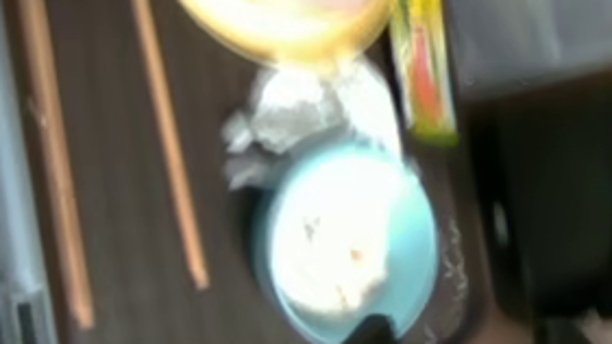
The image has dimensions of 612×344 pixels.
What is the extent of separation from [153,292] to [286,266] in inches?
3.00

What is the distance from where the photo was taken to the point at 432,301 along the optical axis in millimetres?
516

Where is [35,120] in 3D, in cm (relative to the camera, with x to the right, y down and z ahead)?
(-13.4, -2.8, 39.8)

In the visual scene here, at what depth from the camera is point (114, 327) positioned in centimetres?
41.2

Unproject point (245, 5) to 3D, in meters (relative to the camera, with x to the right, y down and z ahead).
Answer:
(-0.036, -0.103, 0.449)

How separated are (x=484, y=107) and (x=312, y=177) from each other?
0.582 feet

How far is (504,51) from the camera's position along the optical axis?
0.578m

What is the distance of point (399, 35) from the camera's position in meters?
0.510

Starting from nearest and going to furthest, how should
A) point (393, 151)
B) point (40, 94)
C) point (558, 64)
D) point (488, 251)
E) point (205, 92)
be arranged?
1. point (40, 94)
2. point (205, 92)
3. point (393, 151)
4. point (488, 251)
5. point (558, 64)

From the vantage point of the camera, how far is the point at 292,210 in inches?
17.93

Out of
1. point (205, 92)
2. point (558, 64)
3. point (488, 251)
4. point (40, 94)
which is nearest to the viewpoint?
point (40, 94)

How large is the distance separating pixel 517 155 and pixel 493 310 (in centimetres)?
12.6

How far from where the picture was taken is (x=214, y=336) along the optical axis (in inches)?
17.24

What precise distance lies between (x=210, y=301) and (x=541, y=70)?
348 millimetres

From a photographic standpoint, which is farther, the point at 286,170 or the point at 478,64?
the point at 478,64

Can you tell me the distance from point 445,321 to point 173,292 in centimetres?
20.2

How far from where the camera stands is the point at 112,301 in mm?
412

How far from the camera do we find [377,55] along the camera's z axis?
0.507 m

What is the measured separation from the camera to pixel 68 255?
402mm

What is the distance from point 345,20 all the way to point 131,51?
0.449 ft

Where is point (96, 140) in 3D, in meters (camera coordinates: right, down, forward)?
(-0.109, -0.018, 0.416)

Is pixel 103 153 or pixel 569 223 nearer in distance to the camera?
pixel 103 153
